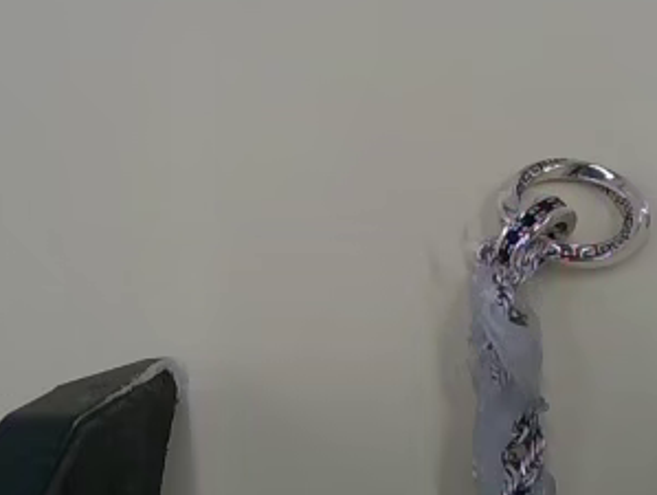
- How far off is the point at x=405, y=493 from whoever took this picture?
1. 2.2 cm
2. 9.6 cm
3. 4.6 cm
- 2
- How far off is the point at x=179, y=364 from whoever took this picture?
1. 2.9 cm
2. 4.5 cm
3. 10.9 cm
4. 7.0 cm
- 3
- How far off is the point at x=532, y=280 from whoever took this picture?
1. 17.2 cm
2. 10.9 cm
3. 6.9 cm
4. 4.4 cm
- 2
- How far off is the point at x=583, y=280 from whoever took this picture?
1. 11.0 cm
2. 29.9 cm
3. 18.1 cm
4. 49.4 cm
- 1
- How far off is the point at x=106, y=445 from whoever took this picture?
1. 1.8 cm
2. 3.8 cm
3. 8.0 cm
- 3
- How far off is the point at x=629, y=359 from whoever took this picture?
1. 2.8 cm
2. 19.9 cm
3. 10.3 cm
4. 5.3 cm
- 3
